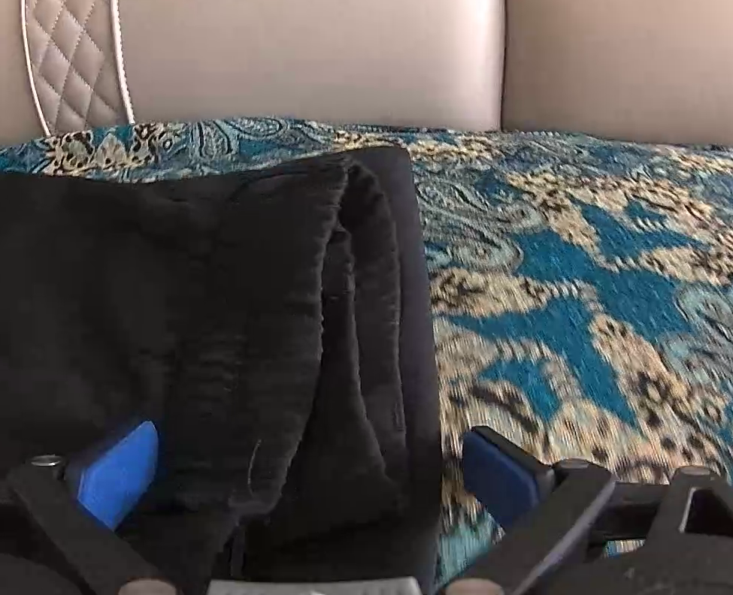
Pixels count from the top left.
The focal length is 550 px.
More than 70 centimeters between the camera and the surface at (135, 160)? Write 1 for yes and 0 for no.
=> 0
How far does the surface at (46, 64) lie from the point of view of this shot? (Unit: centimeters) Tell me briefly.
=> Looks like 36.7 centimeters.
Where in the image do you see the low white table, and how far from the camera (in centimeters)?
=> I can't tell, because I don't see any low white table.
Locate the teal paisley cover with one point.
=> (657, 285)
